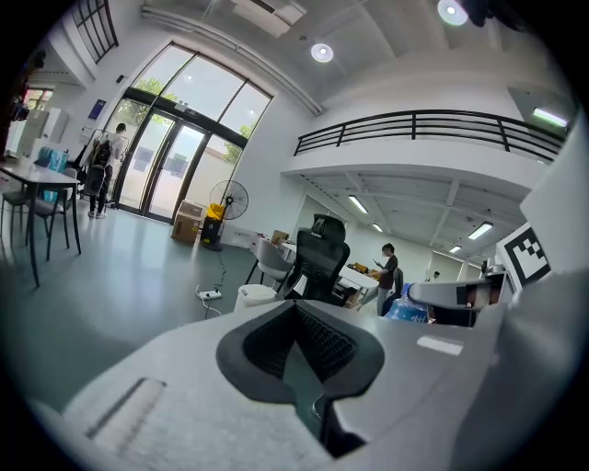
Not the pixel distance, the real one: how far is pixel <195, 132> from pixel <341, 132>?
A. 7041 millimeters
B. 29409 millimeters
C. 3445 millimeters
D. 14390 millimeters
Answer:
C.
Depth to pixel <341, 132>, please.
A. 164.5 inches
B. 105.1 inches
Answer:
B.
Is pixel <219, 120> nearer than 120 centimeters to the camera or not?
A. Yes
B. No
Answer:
B.
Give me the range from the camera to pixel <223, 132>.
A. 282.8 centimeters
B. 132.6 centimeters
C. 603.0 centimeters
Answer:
A.
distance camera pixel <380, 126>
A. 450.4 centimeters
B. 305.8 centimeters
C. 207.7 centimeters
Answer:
C.
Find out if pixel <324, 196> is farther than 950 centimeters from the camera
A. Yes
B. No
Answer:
B.
